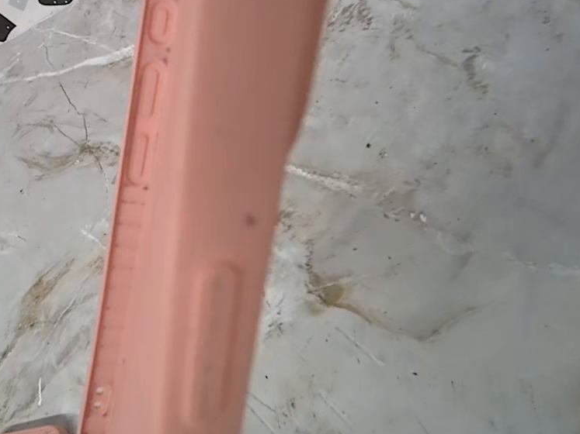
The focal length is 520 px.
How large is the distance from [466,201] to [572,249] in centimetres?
5.1

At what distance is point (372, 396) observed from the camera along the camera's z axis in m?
0.281

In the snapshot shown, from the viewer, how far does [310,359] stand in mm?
298

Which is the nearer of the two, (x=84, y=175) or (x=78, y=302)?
(x=78, y=302)

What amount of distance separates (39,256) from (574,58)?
380 millimetres

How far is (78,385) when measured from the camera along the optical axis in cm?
33.8

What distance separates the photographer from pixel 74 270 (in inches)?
14.98

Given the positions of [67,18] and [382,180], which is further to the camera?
[67,18]

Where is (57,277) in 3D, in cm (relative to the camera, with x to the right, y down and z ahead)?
(-18.4, 4.5, 38.3)

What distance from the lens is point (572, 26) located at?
330mm

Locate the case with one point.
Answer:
(212,150)

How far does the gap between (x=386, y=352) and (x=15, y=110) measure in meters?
0.427

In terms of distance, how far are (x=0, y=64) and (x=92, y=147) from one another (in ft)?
0.737

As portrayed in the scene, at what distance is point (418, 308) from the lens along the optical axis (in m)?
0.292

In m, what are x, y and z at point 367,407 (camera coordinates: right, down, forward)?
(0.035, 0.090, 0.280)

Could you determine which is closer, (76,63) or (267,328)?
(267,328)

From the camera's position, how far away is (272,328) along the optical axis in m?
0.313

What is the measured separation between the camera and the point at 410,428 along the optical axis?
0.270m
